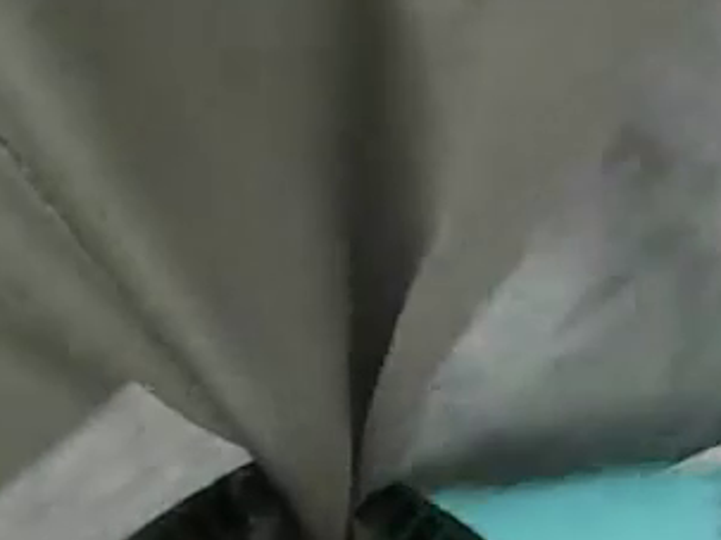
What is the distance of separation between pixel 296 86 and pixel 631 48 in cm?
6.5

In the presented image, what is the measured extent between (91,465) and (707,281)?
0.456 ft

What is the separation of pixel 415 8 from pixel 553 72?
0.094 ft

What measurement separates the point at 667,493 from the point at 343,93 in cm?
9.8

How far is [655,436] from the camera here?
0.242 meters

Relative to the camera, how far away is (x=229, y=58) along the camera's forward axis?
0.197 m

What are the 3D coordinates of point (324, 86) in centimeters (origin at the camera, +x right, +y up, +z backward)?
(-0.7, 3.4, -20.1)

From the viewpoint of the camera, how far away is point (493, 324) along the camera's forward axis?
0.230 meters

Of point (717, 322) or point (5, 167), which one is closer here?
point (5, 167)

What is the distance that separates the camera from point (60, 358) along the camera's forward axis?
21.9cm

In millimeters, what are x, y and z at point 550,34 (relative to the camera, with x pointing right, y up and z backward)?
(36, 44, -203)

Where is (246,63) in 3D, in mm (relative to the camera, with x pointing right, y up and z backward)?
(-21, 38, -198)

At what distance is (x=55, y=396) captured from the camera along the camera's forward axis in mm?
225

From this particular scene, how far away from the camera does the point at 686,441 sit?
243mm

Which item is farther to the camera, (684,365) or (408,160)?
(684,365)

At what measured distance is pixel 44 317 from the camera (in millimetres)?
207

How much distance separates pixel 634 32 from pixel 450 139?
41mm

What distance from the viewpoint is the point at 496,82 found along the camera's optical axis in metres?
0.204

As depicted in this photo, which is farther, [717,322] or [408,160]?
[717,322]

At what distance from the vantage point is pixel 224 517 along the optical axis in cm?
12.2

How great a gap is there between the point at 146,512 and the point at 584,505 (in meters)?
0.096
